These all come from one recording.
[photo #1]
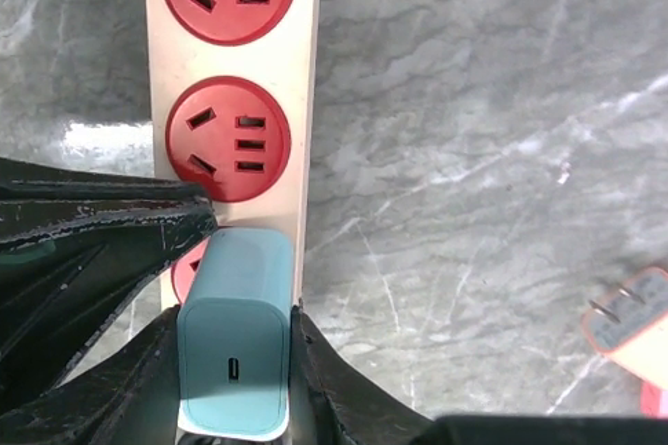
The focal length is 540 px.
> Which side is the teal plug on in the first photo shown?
left
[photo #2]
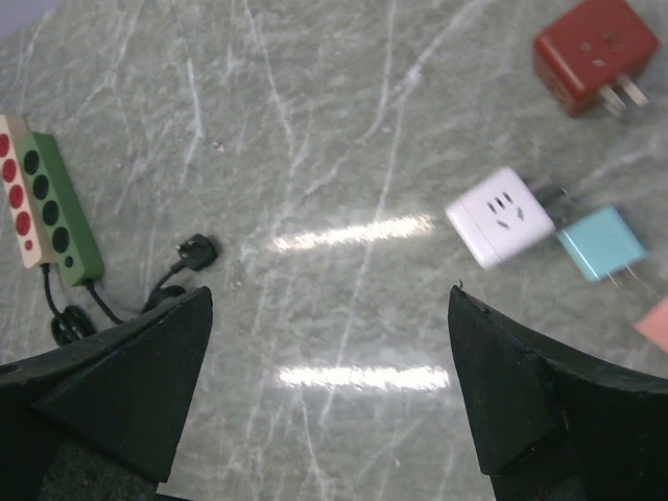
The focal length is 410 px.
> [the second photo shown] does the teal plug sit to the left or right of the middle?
right
